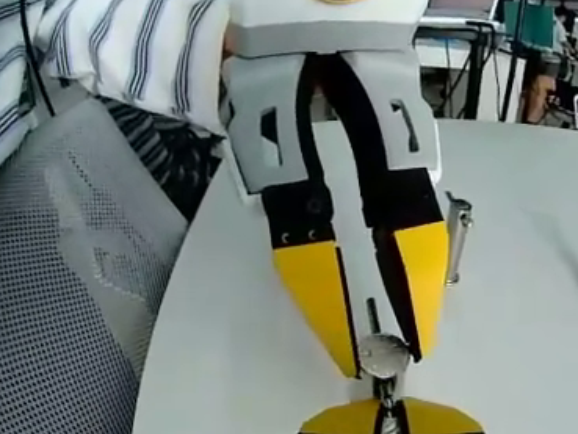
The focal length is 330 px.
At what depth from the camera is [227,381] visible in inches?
6.82

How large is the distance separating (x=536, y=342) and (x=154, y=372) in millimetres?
243

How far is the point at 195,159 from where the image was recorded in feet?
2.40

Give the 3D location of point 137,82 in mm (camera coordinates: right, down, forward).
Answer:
(-104, -88, 190)

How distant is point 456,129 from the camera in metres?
0.45

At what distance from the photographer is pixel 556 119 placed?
1.64m

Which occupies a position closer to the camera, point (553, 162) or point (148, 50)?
point (148, 50)

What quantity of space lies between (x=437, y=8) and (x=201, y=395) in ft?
2.75

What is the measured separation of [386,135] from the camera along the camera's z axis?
0.390 feet

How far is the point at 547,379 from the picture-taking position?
0.13m

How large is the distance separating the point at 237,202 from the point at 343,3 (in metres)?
0.25

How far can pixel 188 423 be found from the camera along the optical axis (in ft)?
0.50

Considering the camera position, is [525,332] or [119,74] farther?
[119,74]

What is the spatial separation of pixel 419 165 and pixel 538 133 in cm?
49.8

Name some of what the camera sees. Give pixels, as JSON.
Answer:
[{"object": "thin cotter pin", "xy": [389, 406]}]

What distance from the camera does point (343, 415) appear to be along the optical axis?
0.287ft

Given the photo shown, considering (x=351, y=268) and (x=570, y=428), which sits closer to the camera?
(x=570, y=428)

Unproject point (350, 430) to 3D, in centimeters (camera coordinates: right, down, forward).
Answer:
(1.4, 5.9, 7.8)
